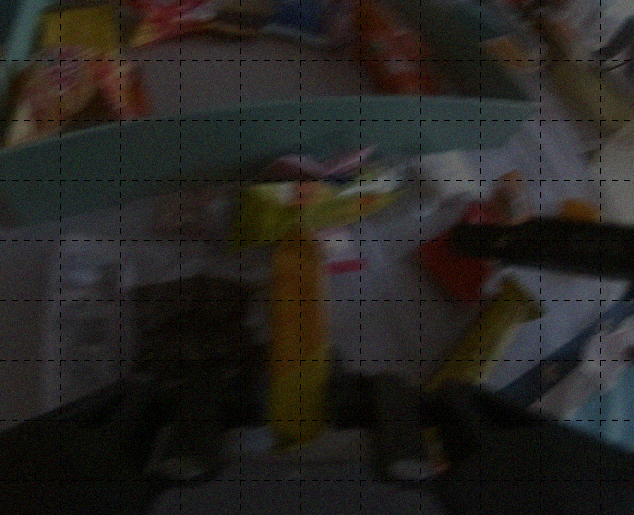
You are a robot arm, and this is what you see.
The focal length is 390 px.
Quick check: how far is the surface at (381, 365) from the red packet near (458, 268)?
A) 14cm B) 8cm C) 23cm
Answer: B
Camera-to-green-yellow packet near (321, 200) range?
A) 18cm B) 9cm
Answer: A
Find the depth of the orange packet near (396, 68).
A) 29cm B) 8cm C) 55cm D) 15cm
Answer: A
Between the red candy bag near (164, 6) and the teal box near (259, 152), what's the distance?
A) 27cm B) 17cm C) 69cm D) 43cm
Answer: B
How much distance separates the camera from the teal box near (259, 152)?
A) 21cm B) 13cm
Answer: A
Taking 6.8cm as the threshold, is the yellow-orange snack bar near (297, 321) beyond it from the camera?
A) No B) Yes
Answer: B
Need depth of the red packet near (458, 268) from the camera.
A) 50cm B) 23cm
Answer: B
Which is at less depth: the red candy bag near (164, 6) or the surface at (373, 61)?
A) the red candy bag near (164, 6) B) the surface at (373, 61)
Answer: A
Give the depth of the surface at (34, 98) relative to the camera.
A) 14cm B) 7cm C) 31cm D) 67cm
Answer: A
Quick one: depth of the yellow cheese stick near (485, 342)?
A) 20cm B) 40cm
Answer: A
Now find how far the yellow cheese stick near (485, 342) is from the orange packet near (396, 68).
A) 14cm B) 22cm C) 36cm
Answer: B
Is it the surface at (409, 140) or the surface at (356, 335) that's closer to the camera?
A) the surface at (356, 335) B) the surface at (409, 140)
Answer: A
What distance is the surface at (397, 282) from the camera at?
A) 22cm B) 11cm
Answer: A
